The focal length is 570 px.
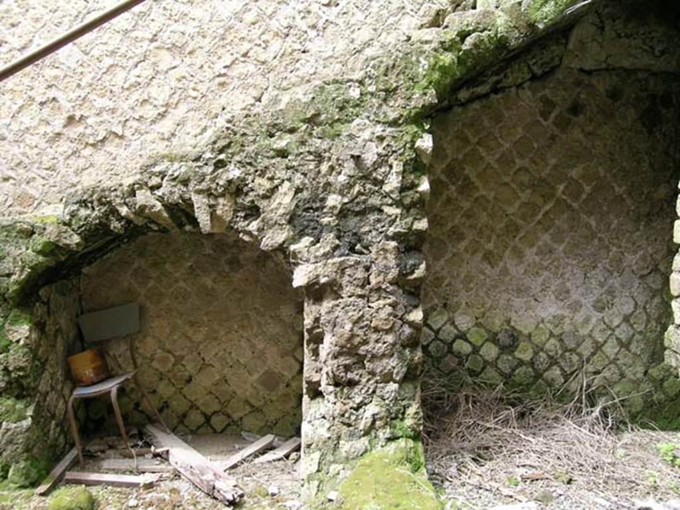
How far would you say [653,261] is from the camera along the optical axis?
3.75 metres

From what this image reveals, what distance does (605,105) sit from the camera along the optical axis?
12.1 feet

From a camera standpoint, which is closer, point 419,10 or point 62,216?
point 62,216

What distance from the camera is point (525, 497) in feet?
9.09

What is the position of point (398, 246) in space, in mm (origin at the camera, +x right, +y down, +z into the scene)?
(288, -44, 2803)

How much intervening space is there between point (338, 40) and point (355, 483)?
109 inches

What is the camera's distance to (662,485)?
2.89 metres

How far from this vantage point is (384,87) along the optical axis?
278 cm

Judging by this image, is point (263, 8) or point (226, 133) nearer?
point (226, 133)

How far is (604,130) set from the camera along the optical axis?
3.70 m

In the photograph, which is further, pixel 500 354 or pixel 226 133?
pixel 500 354

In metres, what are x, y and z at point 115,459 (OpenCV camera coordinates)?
(-1.36, 1.24, 3.47)

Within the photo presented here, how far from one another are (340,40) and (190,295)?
197cm

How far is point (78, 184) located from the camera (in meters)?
3.96

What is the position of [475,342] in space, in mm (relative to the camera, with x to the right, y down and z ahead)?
(891, 573, 3754)

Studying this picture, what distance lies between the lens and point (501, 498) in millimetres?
2748

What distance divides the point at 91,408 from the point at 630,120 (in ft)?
13.2

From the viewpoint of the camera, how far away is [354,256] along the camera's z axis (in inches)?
109

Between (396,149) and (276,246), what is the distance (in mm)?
750

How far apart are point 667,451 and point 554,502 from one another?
99 centimetres

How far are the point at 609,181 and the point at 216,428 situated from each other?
304cm
